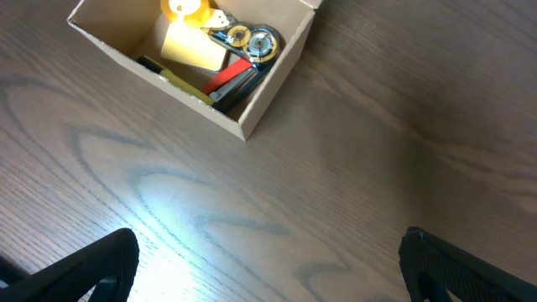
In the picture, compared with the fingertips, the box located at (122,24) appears higher.
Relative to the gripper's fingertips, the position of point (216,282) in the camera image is lower.
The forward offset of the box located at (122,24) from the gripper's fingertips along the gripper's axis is 0.26 m.
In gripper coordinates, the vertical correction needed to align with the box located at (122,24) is 0.07 m up.
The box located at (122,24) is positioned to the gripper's left.
